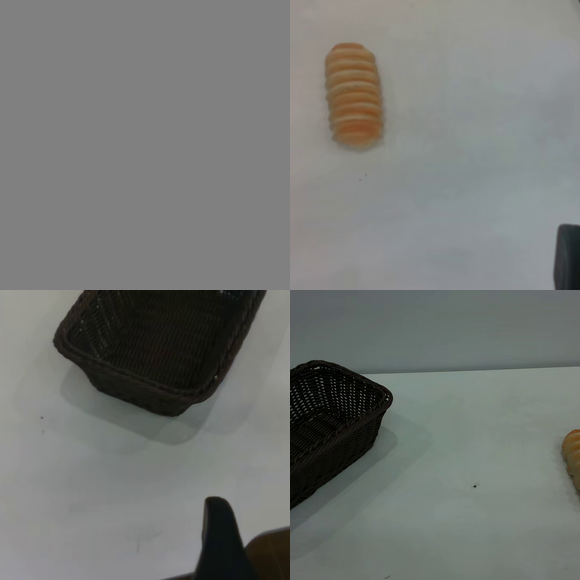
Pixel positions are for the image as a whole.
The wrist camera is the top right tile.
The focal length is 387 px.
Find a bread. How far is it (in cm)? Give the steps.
Pixel: (355, 94)
Edge pixels: (326, 98), (381, 93)
Span in pixels = √((381 − 326)² + (98 − 93)²) = 55 px
Actual span ≈ 6.4 cm
Distance from the camera = focal length × actual span ÷ span in pixels = 387 × 6.4 ÷ 55 = 45.0 cm
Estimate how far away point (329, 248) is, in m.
0.416
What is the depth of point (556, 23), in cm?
55.9
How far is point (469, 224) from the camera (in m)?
0.429
